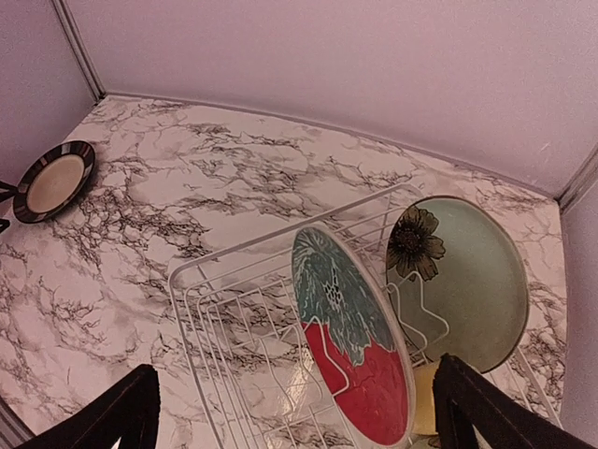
If this photo were rotated a quarter turn clockwise, which part would the green plate at (445, 238) end up in, top or bottom?
bottom
If an object at the centre and the green plate at (445, 238) were listed from right to left, would the green plate at (445, 238) be listed before or after the centre object?
before
